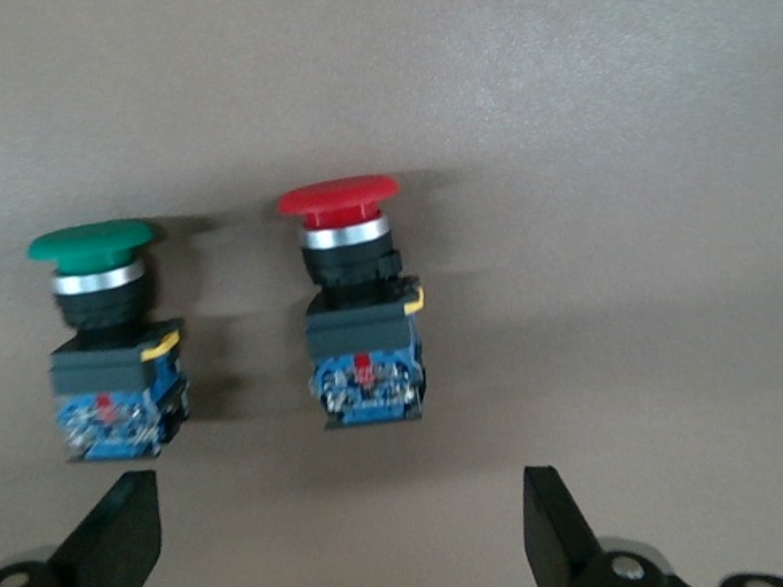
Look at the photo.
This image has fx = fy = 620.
(1) How much should the claw move across and up or down to aim at the green-capped button?
Solution: 7.9 centimetres to the left / 5.8 centimetres up
(2) In the image seen by the wrist camera, must the arm shift upward or downward to aim at the red cap?
Solution: up
(3) How far ahead of the fingertips, along the approach axis, is the green-capped button?
Solution: 4.1 centimetres
(4) How far forward must the end effector still travel before its fingertips come level with the red cap?
Solution: 3.4 centimetres
